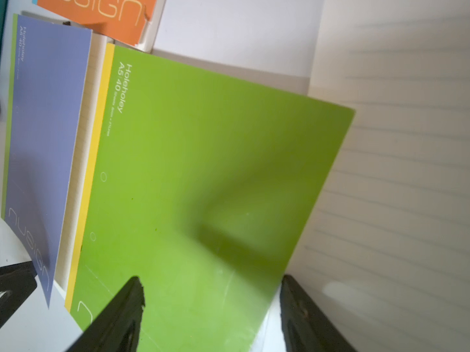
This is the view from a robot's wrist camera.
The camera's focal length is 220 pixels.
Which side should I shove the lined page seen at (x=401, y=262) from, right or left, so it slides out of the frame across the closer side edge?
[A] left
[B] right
[A]
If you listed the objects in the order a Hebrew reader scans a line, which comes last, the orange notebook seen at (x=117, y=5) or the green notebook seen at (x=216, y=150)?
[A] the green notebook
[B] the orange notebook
[B]
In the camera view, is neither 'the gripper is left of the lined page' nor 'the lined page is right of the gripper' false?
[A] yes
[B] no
[A]
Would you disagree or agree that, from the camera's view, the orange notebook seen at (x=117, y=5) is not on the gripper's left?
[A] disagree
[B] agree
[A]
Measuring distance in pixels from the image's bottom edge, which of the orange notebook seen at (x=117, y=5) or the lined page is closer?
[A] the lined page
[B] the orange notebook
[A]
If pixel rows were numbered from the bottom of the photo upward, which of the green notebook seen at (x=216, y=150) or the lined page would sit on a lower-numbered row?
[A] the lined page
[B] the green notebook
[A]
